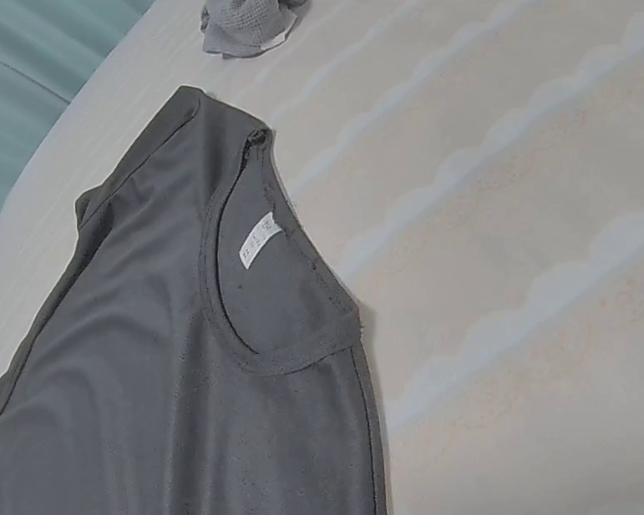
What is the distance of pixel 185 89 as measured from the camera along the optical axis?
40.7 cm

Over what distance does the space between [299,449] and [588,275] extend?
133 mm

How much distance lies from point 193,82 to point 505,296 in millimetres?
443

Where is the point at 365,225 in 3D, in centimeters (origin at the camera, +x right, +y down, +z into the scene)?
(2.1, -1.6, 21.4)

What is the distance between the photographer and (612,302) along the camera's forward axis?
12.8 centimetres

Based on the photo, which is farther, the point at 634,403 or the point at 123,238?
the point at 123,238

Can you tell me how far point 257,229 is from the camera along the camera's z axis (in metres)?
0.26

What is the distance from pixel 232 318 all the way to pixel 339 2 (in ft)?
0.94

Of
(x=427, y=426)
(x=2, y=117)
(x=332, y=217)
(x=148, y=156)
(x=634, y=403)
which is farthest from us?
(x=2, y=117)

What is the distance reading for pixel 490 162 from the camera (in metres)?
0.19

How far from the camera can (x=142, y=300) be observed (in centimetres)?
30.9

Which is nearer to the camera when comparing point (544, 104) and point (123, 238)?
point (544, 104)

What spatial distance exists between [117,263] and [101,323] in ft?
0.18

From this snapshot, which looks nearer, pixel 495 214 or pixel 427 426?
pixel 427 426

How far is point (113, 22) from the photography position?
1.39 meters

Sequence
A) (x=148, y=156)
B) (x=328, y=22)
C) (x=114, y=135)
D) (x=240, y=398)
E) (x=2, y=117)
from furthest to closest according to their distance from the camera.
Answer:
(x=2, y=117), (x=114, y=135), (x=148, y=156), (x=328, y=22), (x=240, y=398)

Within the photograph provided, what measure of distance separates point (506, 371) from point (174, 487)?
0.579 feet

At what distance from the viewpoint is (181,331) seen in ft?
0.85

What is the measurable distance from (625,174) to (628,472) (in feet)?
0.36

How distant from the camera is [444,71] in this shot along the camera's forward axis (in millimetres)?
234

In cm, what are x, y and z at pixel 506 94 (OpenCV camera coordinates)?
(8.7, -8.1, 19.9)

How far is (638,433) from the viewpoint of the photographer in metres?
0.10

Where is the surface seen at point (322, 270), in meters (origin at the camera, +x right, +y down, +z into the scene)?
(0.001, 0.006, 0.214)
